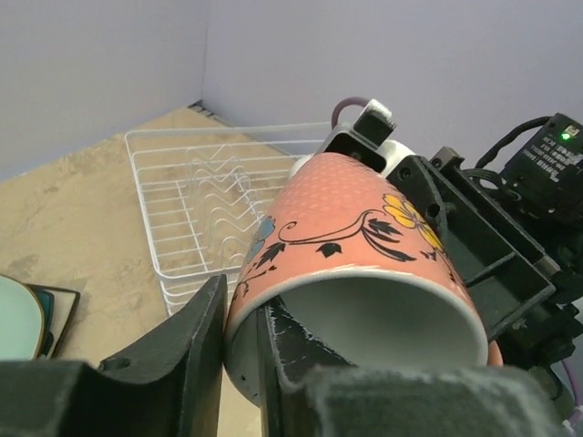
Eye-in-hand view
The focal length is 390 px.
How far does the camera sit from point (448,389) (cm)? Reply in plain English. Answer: The camera sees point (448,389) at a depth of 3.3 centimeters.
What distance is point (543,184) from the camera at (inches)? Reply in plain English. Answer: The distance between the lens and point (543,184) is 10.5 inches.
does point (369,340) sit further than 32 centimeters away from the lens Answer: No.
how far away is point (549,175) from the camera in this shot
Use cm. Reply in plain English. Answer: From the lens, point (549,175) is about 26.3 centimeters away.
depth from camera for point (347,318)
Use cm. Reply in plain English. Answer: The range from the camera to point (347,318) is 17.5 centimeters.
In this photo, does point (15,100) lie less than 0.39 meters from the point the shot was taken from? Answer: No.
